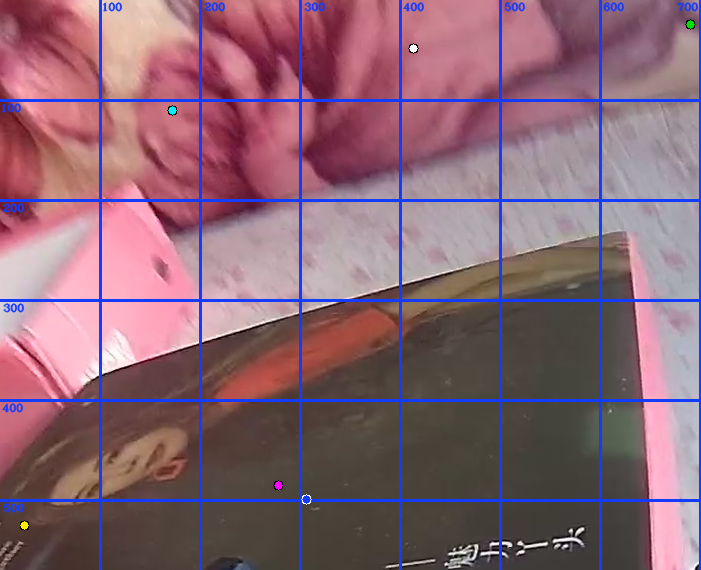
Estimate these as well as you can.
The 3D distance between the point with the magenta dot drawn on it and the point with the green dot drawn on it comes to 21.8 inches.
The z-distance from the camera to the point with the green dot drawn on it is 22.0 inches.
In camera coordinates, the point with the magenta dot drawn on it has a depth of 7.2 inches.
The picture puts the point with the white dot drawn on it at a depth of 23.9 inches.
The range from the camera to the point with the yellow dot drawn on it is 8.8 inches.
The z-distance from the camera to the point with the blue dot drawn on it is 6.7 inches.
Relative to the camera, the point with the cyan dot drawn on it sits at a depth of 25.9 inches.
